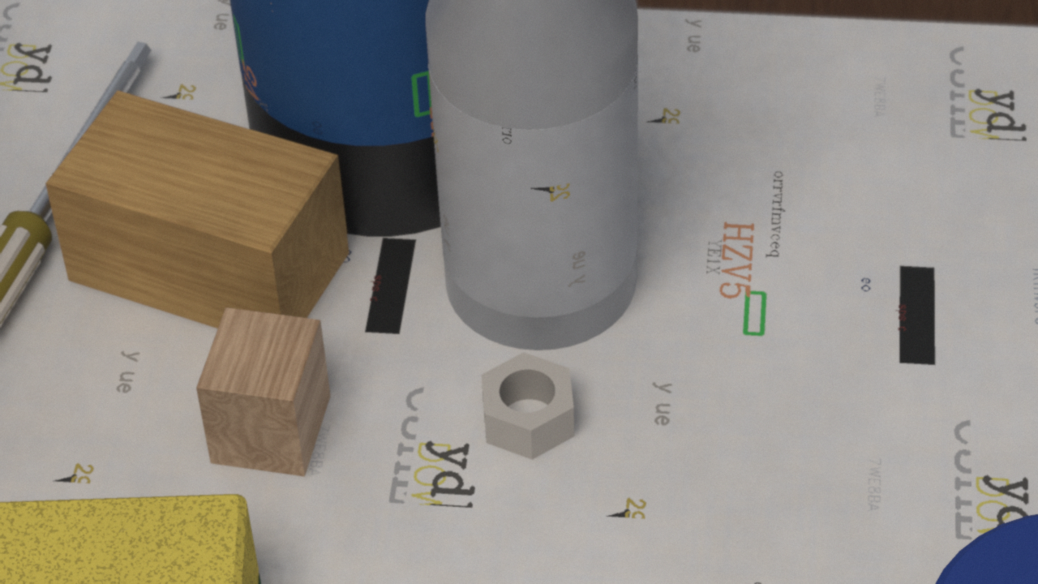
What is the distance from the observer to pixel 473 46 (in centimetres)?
69.7

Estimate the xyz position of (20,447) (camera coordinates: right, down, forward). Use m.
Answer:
(-0.146, 0.045, 0.757)

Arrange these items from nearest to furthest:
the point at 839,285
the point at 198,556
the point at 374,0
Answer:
the point at 198,556 < the point at 374,0 < the point at 839,285

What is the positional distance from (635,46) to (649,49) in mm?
150

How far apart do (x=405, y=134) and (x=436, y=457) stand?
0.10 meters

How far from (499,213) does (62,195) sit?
13.4cm

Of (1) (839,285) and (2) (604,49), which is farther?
(1) (839,285)

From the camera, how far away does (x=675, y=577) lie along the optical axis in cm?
71.9

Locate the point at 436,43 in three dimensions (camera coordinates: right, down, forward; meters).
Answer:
(-0.022, -0.068, 0.707)

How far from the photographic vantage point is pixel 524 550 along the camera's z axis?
0.73m

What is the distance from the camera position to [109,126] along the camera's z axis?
782mm

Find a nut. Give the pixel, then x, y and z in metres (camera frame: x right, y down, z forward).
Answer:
(528, 385), at (0.003, 0.027, 0.759)

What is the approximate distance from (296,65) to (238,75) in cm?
10.2

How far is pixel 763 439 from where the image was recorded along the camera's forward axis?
2.463 ft

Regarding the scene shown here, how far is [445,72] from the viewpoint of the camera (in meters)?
0.71

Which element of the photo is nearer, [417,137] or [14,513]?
[14,513]

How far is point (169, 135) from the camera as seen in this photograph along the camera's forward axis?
779 millimetres

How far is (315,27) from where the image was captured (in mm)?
747
